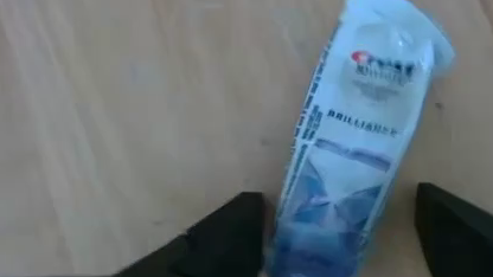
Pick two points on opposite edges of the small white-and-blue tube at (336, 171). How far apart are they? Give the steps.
Actual size ≈ 2.4 cm
Opposite edges: (291, 153), (386, 193)
Size in pixels = √((386 − 291)² + (193 − 153)²) = 103 px
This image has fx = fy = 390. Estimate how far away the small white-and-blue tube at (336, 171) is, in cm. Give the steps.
Distance = focal length × actual size / size in pixels = 390 × 2.4 / 103 = 9.1 cm
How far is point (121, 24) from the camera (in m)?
0.112
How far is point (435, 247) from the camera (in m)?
0.092
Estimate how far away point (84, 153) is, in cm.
10.8
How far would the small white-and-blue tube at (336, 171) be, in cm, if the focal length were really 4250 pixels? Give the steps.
Distance = focal length × actual size / size in pixels = 4250 × 2.4 / 103 = 99.0 cm
